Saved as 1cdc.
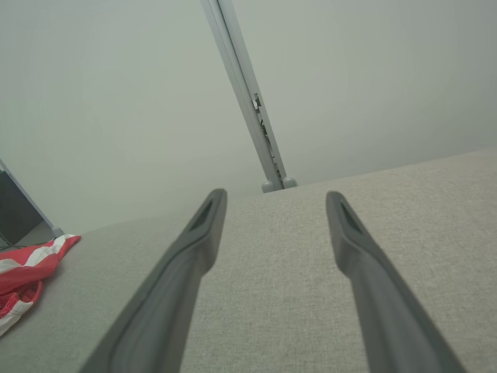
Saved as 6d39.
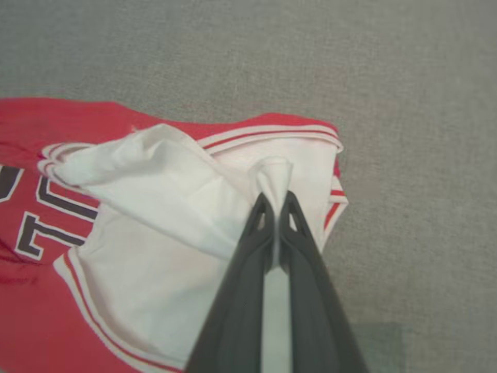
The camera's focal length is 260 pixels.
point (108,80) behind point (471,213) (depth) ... 46 mm
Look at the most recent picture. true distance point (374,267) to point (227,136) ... 125 mm
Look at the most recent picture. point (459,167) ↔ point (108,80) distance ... 263 mm
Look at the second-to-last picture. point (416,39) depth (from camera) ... 515 mm
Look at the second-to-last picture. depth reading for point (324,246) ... 287 mm
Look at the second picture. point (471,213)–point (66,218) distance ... 265 mm
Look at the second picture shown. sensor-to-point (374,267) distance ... 150 mm
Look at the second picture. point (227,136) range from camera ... 171 mm
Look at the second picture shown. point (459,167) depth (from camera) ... 161 mm
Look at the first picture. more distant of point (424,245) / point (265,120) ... point (265,120)
